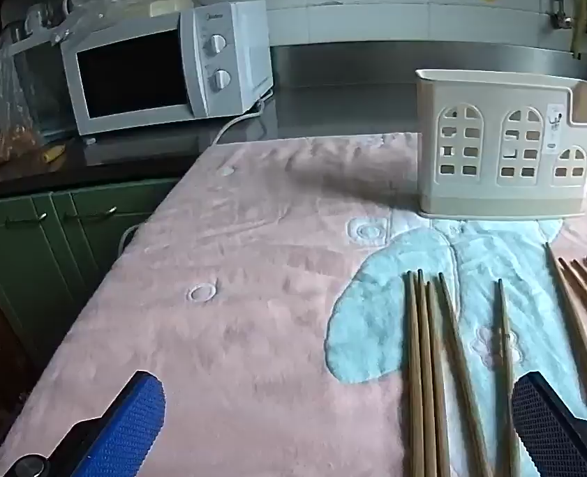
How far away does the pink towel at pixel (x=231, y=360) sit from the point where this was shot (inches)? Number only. 11.3
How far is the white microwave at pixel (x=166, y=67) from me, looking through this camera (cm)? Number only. 83.3
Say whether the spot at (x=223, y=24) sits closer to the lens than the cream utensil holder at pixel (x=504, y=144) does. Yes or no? no
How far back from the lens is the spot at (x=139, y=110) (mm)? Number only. 895
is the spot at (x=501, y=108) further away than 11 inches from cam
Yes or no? yes
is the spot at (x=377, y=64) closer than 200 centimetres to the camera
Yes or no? yes
